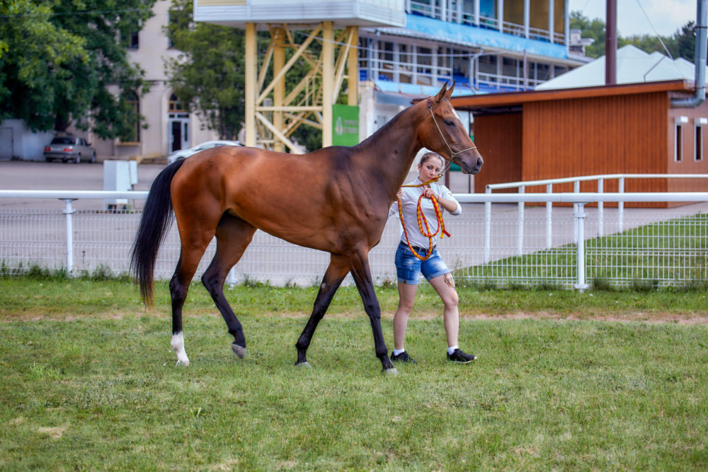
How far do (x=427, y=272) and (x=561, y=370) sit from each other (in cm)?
129

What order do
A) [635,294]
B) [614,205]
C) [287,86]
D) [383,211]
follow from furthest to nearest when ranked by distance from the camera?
1. [287,86]
2. [614,205]
3. [635,294]
4. [383,211]

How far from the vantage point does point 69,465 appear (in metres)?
4.14

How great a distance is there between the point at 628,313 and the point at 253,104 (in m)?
21.7

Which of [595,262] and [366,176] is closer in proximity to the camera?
[366,176]

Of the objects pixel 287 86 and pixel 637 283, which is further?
pixel 287 86

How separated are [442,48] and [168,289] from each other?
4797cm

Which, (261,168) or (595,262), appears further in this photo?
(595,262)

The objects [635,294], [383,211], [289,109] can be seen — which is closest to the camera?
[383,211]

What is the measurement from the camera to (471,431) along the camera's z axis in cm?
460

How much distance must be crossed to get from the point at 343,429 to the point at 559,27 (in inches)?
2570

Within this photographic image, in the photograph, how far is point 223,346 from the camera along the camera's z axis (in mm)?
7023

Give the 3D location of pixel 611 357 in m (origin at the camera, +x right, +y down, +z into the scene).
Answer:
(2.10, 0.99, 6.36)

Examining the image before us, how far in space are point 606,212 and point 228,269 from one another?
6297 millimetres

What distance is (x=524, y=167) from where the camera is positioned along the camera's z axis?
963 inches

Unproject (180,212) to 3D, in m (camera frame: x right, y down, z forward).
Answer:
(-1.43, -0.19, 6.39)

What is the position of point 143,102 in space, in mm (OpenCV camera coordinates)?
(-14582, -9264, 53812)

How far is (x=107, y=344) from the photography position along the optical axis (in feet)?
23.0

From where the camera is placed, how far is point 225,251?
6.72 meters

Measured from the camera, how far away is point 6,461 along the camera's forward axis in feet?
13.7

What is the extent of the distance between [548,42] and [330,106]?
39.5m

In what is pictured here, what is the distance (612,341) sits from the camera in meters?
6.93

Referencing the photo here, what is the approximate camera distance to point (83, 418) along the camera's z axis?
16.1 ft
